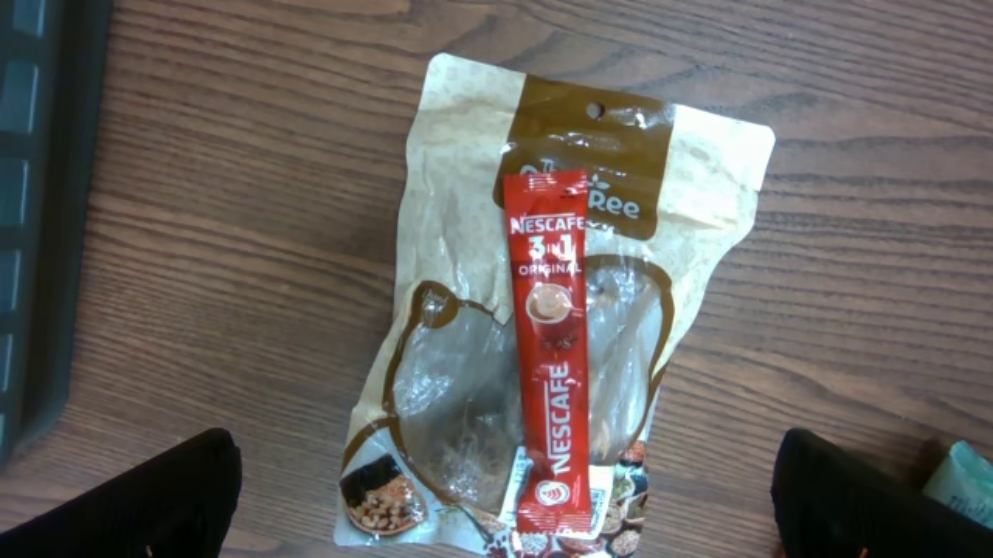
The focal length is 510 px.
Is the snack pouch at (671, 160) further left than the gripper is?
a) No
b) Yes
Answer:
a)
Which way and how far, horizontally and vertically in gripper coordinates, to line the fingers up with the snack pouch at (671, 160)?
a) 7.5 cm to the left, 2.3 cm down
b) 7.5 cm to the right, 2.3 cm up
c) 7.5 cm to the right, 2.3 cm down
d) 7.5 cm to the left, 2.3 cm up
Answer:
b)
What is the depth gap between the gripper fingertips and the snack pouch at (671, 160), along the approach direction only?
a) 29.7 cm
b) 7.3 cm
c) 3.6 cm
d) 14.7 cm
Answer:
d)
